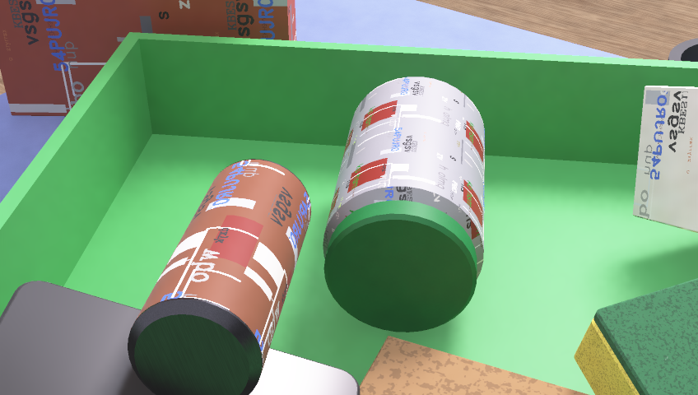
Estimate the distance between the camera and the spot at [607, 284]. I need it in metres.
Answer: 0.506 m.
Estimate the distance between the camera and the can at [223, 285]. I need it in metres.
Answer: 0.354 m.
Estimate the distance between the camera and the jar at [408, 207]. I need it in metres.
Answer: 0.432 m.
Estimate the distance between the camera and the spot at [7, 188]. I need it in metres.
Answer: 0.589 m.
Estimate the distance between the camera and the spot at [465, 248]. I need it in metres.
Answer: 0.434 m.
Estimate the distance between the camera and the spot at [281, 49]. I need it in metres.
Answer: 0.589 m.
distance camera the spot at [515, 290]
I need it in metres.
Answer: 0.502 m.
Checking: how far is the spot at [276, 355] from my camera right now? I need it in metres.
Answer: 0.404 m.
